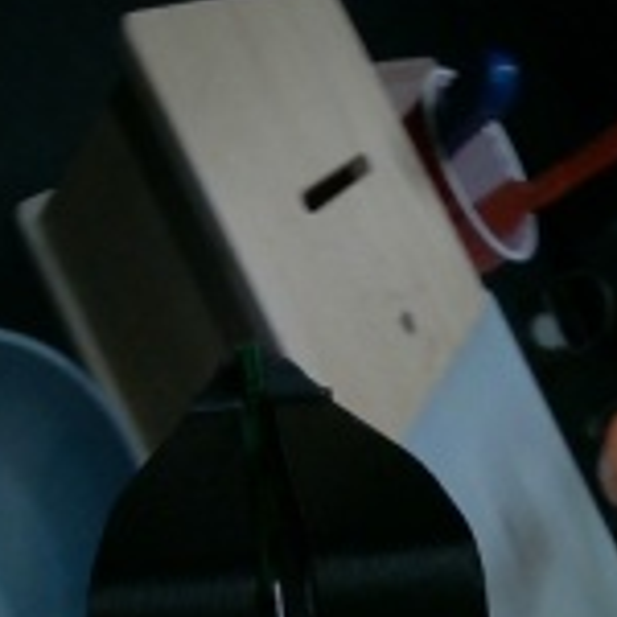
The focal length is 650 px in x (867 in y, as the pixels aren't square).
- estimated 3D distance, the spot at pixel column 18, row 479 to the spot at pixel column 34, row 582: 29 millimeters.
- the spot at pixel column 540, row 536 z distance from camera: 493 millimeters.
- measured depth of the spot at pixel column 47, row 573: 230 millimeters.
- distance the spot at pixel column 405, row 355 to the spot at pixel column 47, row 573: 149 millimeters.
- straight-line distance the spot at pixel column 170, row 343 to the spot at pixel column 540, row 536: 350 millimeters.
